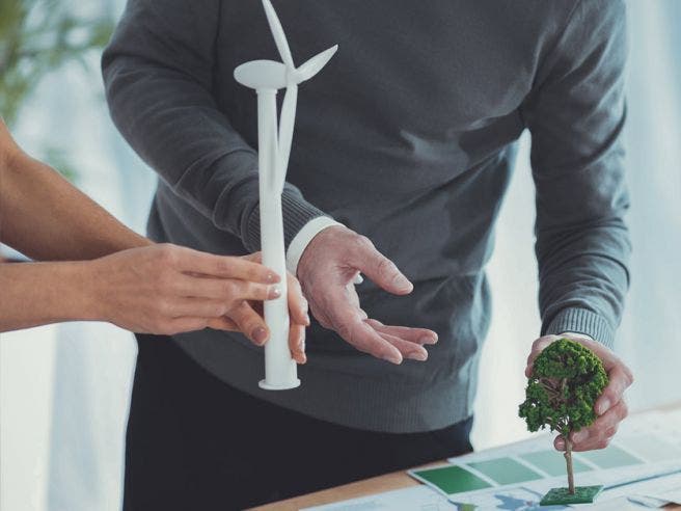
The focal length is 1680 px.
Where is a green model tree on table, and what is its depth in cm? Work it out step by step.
Position in the image: (564, 403)
Endpoints: (564, 339), (564, 503)
Size in pixels = 503 - 339 = 164 px
True size ≈ 15.0 cm
Depth = focal length · true size / size in pixels = 1680 · 15.0 / 164 = 153.7 cm
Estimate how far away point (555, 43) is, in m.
1.725
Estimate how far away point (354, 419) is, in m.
1.750
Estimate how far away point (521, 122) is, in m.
1.804
